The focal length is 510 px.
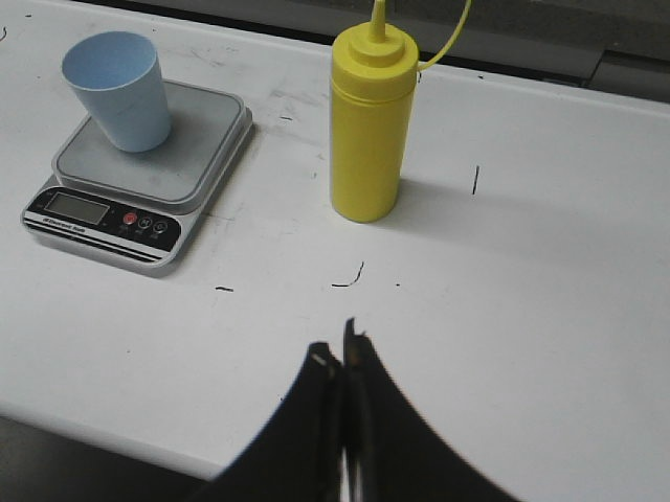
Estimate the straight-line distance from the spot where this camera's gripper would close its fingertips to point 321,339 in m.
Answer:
0.300

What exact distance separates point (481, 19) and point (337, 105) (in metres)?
0.260

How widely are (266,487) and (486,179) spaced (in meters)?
0.480

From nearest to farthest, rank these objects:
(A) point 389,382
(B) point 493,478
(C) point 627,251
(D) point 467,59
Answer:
(A) point 389,382 < (B) point 493,478 < (C) point 627,251 < (D) point 467,59

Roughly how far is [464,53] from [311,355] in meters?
0.568

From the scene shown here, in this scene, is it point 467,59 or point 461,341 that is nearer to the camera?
point 461,341

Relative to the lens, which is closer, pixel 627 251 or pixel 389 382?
pixel 389 382

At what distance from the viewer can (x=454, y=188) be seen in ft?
1.641

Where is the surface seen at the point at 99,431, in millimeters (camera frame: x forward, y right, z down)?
(371, -166, 138)

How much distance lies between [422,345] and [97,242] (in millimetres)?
284

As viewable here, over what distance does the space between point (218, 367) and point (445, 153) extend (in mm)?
304

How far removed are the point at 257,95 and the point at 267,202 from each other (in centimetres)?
15.2

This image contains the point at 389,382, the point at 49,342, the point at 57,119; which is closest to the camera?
the point at 389,382

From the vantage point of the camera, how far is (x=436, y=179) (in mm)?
507

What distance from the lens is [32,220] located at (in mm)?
452

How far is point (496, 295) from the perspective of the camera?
1.427 feet

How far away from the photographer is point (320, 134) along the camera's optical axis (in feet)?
1.775

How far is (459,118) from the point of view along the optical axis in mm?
554

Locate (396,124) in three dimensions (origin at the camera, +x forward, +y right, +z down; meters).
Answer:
(0.380, 0.047, -0.084)

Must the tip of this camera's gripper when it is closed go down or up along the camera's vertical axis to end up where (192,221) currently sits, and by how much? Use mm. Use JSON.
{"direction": "up", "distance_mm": 47}

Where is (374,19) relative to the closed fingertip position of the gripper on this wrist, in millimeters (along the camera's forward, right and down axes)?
(229, 25, -178)

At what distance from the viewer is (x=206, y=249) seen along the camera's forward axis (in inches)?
18.10

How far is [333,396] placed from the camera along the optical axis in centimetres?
8.8

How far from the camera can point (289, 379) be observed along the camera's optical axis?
395 millimetres

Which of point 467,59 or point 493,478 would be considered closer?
point 493,478

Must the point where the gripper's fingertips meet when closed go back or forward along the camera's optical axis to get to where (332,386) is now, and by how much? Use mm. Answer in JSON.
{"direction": "back", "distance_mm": 26}

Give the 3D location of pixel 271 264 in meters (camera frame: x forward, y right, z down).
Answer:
(0.452, -0.053, 0.022)
